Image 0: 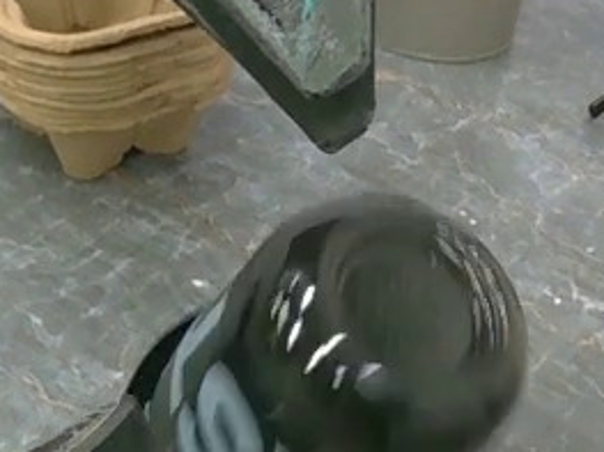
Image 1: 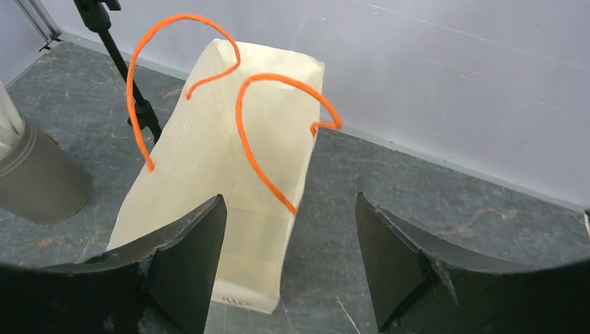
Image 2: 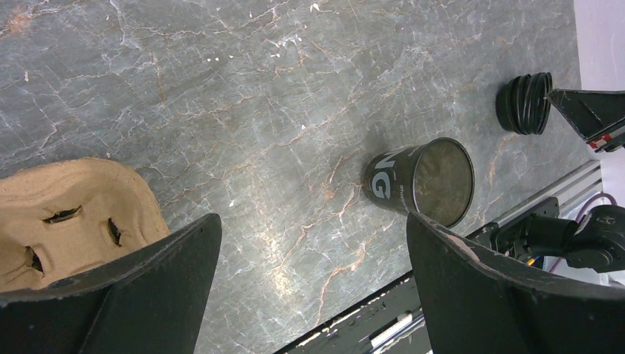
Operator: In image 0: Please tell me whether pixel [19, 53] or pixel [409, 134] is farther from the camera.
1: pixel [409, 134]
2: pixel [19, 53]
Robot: 1
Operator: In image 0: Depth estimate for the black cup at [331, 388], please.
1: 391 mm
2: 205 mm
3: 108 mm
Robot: 2
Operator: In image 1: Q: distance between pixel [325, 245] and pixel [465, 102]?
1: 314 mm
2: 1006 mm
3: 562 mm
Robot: 1
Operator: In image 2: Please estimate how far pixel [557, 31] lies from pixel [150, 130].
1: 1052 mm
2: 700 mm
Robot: 2
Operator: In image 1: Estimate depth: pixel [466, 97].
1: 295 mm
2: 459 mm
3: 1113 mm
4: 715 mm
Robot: 2
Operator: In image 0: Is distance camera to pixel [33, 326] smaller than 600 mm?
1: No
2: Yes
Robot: 2
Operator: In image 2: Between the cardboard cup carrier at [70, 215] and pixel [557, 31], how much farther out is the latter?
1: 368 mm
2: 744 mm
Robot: 1
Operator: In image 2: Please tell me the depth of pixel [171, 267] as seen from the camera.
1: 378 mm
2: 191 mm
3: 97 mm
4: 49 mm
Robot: 3
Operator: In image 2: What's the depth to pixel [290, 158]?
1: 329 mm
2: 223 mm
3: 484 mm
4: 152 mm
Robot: 1
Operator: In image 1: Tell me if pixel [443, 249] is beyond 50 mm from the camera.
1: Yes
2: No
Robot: 1
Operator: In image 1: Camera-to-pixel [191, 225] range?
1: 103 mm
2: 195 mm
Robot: 1
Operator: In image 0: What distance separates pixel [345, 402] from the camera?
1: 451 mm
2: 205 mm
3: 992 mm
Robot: 2
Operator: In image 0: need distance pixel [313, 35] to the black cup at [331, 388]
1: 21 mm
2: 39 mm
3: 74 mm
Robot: 3
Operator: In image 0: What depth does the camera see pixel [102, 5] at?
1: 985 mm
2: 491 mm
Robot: 2
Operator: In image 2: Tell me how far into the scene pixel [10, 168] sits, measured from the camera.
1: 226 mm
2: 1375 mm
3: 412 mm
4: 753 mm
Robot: 1
